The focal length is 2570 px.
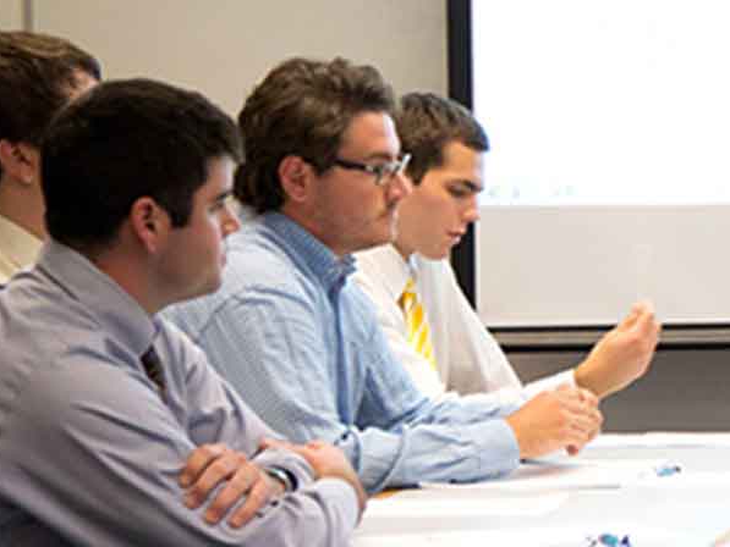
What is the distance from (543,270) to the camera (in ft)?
25.9

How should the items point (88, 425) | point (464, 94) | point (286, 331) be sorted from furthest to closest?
1. point (464, 94)
2. point (286, 331)
3. point (88, 425)

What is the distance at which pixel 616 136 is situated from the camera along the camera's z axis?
7.88 metres

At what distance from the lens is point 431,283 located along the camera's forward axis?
6.10 metres

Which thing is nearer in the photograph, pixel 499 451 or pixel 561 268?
pixel 499 451

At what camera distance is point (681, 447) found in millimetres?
4794

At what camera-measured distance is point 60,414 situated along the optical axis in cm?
250

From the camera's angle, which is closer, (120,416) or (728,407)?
(120,416)

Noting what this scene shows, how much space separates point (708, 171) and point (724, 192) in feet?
0.26

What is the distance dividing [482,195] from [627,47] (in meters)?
0.64

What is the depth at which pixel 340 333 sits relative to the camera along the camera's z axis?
4.29 meters

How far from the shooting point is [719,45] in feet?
25.7

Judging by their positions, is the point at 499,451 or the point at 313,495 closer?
the point at 313,495

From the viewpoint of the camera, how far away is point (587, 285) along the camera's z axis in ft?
25.8

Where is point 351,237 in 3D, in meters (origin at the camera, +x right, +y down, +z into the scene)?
(-0.02, -0.06, 4.39)

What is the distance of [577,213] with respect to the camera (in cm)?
787

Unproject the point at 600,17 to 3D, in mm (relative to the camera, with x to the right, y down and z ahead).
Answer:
(719, -780, 7840)

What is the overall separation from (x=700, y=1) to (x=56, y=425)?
5551 mm

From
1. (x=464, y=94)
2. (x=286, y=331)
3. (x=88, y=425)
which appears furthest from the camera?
(x=464, y=94)

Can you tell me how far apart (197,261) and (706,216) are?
5170 mm

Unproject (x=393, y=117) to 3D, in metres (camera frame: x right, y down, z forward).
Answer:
(0.05, -0.29, 4.76)

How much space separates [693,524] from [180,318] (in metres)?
0.97

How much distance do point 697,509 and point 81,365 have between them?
1.27 metres
